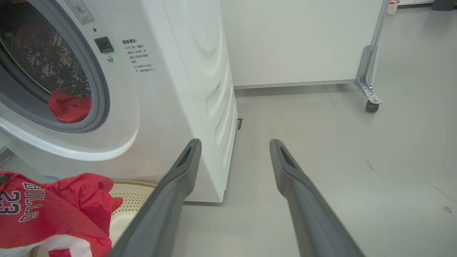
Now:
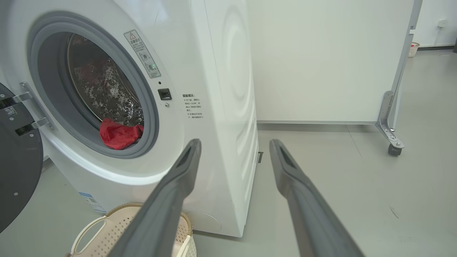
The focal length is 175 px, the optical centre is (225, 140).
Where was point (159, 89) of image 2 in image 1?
[95, 38]
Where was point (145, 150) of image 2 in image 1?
[100, 120]
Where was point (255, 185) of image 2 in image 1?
[235, 151]
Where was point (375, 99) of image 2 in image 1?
[354, 55]
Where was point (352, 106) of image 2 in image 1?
[331, 64]
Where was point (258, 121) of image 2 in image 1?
[235, 86]
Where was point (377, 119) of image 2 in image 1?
[356, 77]
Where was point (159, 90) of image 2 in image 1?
[96, 40]
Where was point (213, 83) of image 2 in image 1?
[160, 24]
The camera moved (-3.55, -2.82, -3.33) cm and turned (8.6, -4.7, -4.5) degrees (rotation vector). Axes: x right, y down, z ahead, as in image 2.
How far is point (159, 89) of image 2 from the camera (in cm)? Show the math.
In image 1: (95, 38)
Lens distortion: small
With the camera's turn undone = (95, 38) rotated by (-8.6, 4.7, 4.5) degrees = (130, 67)
Disparity in x = 130 - 159 = -29 px
Pixels from centre = 130 - 225 = -95 px
Depth = (focal length · move right - pixels from centre · move ahead) / disparity = (175 · (-3.55) - (-95) · (-3.33)) / (-29) = (-621.25 - 316.35) / (-29) = -937.6 / (-29) = 32.3 cm
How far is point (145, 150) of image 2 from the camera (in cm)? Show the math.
In image 1: (100, 120)
Lens distortion: small
With the camera's turn undone = (100, 120) rotated by (-8.6, 4.7, 4.5) degrees = (122, 138)
Disparity in x = 122 - 145 = -23 px
Pixels from centre = 122 - 225 = -103 px
Depth = (focal length · move right - pixels from centre · move ahead) / disparity = (175 · (-3.55) - (-103) · (-3.33)) / (-23) = (-621.25 - 342.99) / (-23) = -964.24 / (-23) = 41.9 cm
